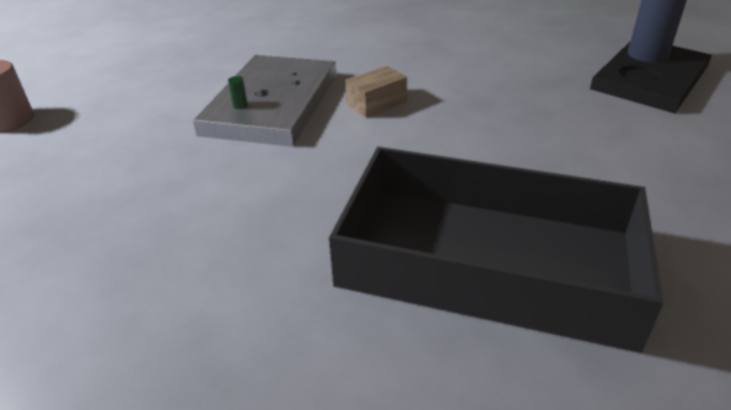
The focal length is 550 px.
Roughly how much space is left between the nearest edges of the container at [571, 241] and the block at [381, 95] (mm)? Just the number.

81

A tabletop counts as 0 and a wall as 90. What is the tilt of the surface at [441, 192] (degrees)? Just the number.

90

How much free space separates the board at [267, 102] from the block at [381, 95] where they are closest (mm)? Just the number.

20

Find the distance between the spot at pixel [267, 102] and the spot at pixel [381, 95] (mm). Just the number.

77

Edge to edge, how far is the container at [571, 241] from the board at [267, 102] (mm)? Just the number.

71

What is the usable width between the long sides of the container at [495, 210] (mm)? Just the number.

69

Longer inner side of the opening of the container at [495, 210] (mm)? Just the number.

128

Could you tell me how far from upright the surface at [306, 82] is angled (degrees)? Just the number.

88

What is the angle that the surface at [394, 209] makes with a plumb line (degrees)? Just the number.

90

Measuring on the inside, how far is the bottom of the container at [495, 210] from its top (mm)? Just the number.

28

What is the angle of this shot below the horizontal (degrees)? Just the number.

40

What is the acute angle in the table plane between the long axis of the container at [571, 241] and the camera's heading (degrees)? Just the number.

71

